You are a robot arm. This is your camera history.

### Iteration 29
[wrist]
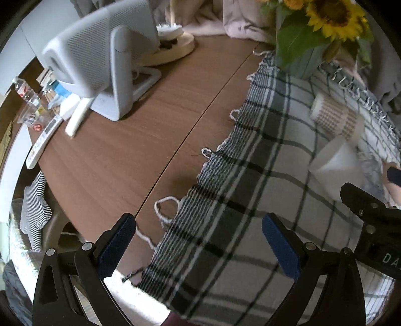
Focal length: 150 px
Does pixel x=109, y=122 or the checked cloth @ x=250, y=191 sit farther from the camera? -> pixel x=109, y=122
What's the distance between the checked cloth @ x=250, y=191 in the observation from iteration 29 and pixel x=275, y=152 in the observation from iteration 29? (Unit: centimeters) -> 6.3
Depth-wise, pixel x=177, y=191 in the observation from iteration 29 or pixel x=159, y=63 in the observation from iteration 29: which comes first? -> pixel x=177, y=191 in the observation from iteration 29

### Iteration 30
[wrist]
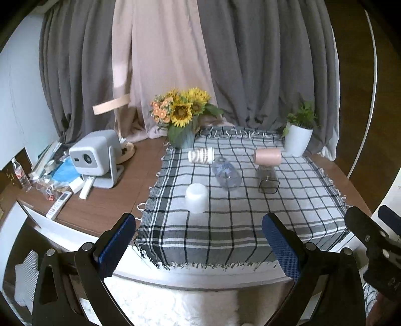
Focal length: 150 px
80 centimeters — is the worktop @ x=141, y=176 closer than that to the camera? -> Yes
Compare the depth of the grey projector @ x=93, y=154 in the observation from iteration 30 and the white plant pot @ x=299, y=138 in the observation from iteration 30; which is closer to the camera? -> grey projector
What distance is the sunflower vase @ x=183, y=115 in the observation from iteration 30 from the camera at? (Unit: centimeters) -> 54.5

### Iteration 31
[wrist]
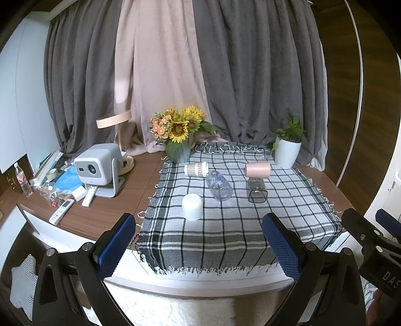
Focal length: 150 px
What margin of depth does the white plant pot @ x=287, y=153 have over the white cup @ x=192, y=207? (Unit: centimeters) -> 22.8
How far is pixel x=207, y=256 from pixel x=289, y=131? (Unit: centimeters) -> 64.0
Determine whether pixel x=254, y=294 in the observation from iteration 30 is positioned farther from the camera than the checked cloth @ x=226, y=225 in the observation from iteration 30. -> Yes
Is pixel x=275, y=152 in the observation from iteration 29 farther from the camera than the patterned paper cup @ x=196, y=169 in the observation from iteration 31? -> No
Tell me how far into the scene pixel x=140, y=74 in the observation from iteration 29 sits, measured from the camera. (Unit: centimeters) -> 25.8
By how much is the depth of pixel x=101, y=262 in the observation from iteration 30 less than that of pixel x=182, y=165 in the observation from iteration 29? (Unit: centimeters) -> 13.2
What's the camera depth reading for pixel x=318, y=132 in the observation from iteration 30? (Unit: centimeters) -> 60.1
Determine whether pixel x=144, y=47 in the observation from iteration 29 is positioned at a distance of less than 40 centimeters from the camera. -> Yes
